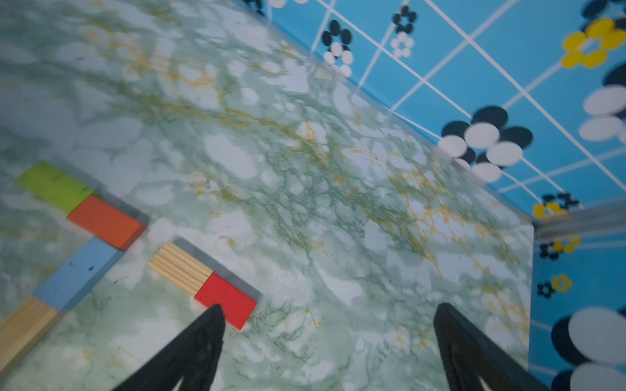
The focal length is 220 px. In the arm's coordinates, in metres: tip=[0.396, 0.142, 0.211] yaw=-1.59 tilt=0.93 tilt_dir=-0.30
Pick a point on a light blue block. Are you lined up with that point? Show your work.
Light blue block: pixel (75, 279)
Going straight down, the gripper lands at: (269, 301)
Offset right in the picture ≈ -0.185 m
Offset up in the picture ≈ 0.018 m
Picture right, in the arm's axes = (cos(yaw), sin(yaw)) = (cos(-1.59), sin(-1.59)) = (-0.019, -1.000)
Picture up, in the arm's axes = (-sin(yaw), cos(yaw)) = (1.000, -0.019)
Move = offset right × picture right + offset up × picture up = -0.185 × (-0.019, -1.000) + 0.018 × (1.000, -0.019) = (0.022, 0.185) m
Goal = tip + move = (0.396, 0.142) + (0.022, 0.185) = (0.418, 0.327) m
Length of the move = √(0.022² + 0.185²) = 0.186 m
Lined up (within 0.02 m)? 0.186 ≥ 0.02, so no
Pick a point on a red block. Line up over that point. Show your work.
Red block: pixel (216, 292)
Going straight down, the gripper lands at: (269, 301)
Offset right in the picture ≈ -0.060 m
Offset up in the picture ≈ 0.009 m
Picture right, in the arm's axes = (cos(yaw), sin(yaw)) = (cos(-1.59), sin(-1.59)) = (-0.019, -1.000)
Picture up, in the arm's axes = (-sin(yaw), cos(yaw)) = (1.000, -0.019)
Move = offset right × picture right + offset up × picture up = -0.060 × (-0.019, -1.000) + 0.009 × (1.000, -0.019) = (0.010, 0.060) m
Goal = tip + move = (0.396, 0.142) + (0.010, 0.060) = (0.406, 0.202) m
Length of the move = √(0.010² + 0.060²) = 0.061 m
Already lined up (within 0.02 m)? 0.061 ≥ 0.02, so no
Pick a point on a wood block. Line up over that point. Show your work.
Wood block: pixel (94, 215)
Going straight down, the gripper lands at: (269, 301)
Offset right in the picture ≈ -0.191 m
Offset up in the picture ≈ 0.077 m
Picture right, in the arm's axes = (cos(yaw), sin(yaw)) = (cos(-1.59), sin(-1.59)) = (-0.019, -1.000)
Picture up, in the arm's axes = (-sin(yaw), cos(yaw)) = (1.000, -0.019)
Move = offset right × picture right + offset up × picture up = -0.191 × (-0.019, -1.000) + 0.077 × (1.000, -0.019) = (0.081, 0.190) m
Goal = tip + move = (0.396, 0.142) + (0.081, 0.190) = (0.477, 0.332) m
Length of the move = √(0.081² + 0.190²) = 0.207 m
Already lined up (within 0.02 m)? 0.207 ≥ 0.02, so no
